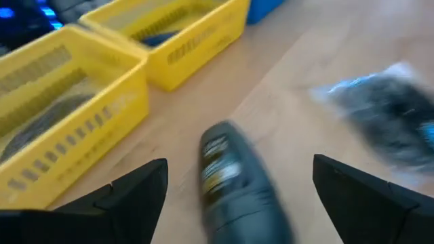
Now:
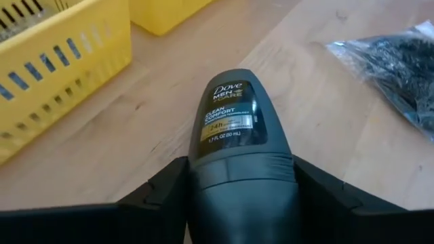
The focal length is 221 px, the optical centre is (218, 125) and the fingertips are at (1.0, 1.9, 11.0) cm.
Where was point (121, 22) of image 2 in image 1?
[140, 89]
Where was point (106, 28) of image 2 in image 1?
[129, 95]
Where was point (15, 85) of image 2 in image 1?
[69, 143]
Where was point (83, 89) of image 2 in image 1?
[113, 139]
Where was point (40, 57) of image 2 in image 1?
[85, 123]
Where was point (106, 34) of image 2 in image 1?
[129, 99]
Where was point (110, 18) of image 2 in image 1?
[132, 88]
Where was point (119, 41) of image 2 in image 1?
[138, 102]
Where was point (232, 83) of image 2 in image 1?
[219, 137]
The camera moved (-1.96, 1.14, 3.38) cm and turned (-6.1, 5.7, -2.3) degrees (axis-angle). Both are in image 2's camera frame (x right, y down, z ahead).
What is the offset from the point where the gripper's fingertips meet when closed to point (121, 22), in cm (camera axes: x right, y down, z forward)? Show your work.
In image 1: (140, 89)
Lens distortion: small, but the parallax is too slight for a reliable depth
Estimated depth: about 12.8 cm
Right of the camera: about -5.7 cm
Down from the camera: about -6.1 cm
From the fingertips = (right, down, depth) - fingertips = (-5.7, -6.1, 12.8) - (1.0, 1.9, 11.0) = (-6.7, -8.0, 1.8) cm
Between the fingers? no
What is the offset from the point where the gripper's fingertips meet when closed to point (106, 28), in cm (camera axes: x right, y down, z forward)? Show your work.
In image 1: (129, 95)
Lens distortion: small
Corrected for the turn = (129, 95) rotated by (6.1, -5.7, 2.3) degrees = (102, 64)
Shift in y = 64 - 28 = 36 px
Pixels from centre = 64 - 125 = -61 px
Depth = (focal length * move down - pixels from centre * move ahead) / shift = (221 * 1.14 - (-61) * 3.38) / 36 = (251.94 - (-206.18)) / 36 = 458.12 / 36 = 12.7 cm
Right of the camera: about -6.6 cm
Down from the camera: about -5.7 cm
From the fingertips = (right, down, depth) - fingertips = (-6.6, -5.7, 12.7) - (1.0, 1.9, 11.0) = (-7.6, -7.6, 1.7) cm
Between the fingers? no
